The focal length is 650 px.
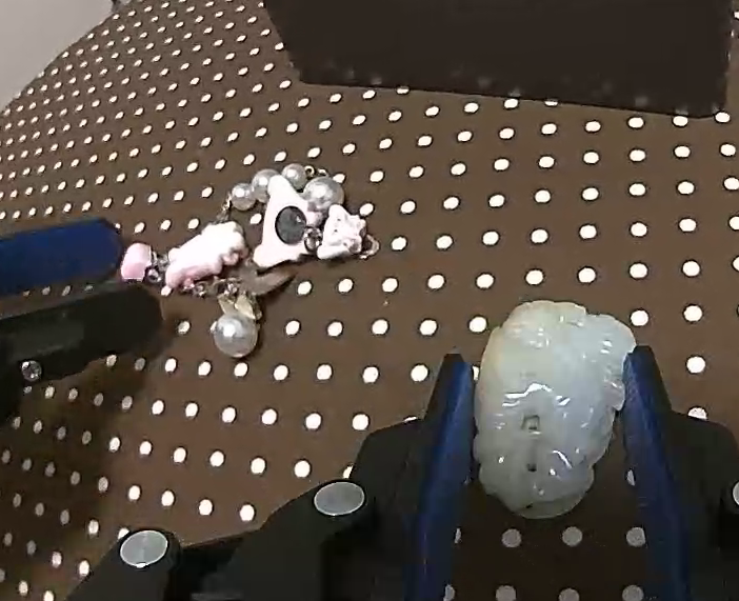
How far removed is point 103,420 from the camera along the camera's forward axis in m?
0.17

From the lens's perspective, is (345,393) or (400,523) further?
(345,393)

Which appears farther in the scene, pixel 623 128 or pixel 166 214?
pixel 166 214

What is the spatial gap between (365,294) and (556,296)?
4.7cm

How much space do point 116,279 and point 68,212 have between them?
0.179ft

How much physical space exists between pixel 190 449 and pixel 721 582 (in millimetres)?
127

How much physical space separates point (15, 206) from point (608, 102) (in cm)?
23.8

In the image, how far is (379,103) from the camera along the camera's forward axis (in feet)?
0.65

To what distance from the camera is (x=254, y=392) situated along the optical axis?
0.524 ft

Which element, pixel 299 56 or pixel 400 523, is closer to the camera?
pixel 400 523

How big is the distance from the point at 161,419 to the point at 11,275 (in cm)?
6.8

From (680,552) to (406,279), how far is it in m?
0.10

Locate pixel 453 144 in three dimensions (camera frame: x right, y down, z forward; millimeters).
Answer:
(23, -43, 178)

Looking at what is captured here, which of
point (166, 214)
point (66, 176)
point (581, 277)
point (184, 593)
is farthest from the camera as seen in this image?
point (66, 176)

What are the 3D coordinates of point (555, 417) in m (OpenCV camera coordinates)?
(0.033, 0.022, 0.116)

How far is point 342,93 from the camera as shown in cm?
20.8

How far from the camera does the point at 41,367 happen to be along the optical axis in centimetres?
14.5

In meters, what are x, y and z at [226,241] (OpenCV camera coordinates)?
(-0.040, -0.015, 0.180)

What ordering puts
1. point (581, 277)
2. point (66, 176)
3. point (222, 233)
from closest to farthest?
point (581, 277), point (222, 233), point (66, 176)

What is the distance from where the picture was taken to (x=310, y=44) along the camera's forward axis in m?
0.20

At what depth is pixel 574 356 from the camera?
11.9 cm

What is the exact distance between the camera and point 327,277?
0.555 ft

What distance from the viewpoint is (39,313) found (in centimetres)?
15.1
